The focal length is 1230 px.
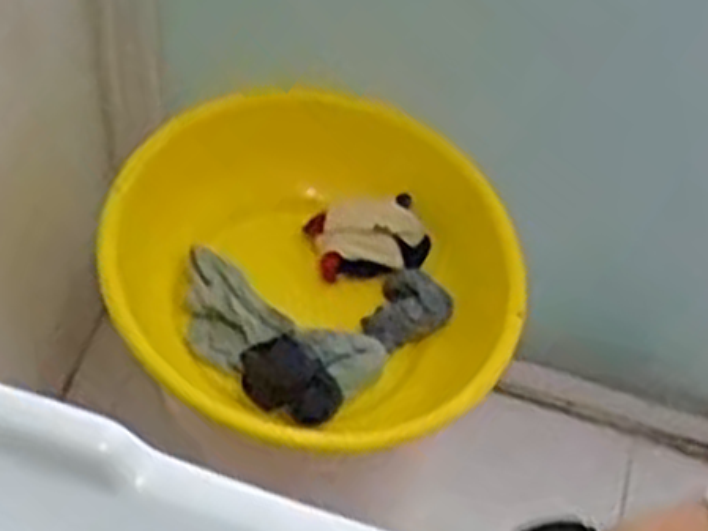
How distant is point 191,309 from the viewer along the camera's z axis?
109.3 centimetres

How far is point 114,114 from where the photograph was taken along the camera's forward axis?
1.21 meters

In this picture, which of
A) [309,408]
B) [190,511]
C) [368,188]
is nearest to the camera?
[190,511]

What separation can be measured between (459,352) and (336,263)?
16.2 cm

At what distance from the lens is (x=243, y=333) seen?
3.528 ft

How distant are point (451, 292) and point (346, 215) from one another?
0.409ft

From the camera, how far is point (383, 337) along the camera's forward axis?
1116mm

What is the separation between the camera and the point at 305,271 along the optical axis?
3.804 feet

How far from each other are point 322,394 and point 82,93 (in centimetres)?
36.4

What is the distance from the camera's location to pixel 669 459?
147.8 cm

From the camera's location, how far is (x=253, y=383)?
104.2 cm

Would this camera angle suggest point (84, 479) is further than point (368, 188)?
No

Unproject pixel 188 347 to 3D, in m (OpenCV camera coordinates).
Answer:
(-0.144, 0.071, 1.069)

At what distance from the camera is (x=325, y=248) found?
115.6cm

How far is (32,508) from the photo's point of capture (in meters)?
0.59

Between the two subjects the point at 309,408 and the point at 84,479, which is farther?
the point at 309,408

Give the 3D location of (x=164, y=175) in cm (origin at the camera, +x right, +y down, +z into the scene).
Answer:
(-17.7, -8.4, 114.7)

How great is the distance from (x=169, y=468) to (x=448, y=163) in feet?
1.94

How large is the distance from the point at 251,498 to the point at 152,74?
2.313 feet

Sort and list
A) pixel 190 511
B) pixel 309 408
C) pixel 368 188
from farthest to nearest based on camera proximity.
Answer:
pixel 368 188 > pixel 309 408 > pixel 190 511

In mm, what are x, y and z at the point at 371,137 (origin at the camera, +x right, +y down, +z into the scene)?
(15, -117, 1133)

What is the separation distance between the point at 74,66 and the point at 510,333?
1.508 ft
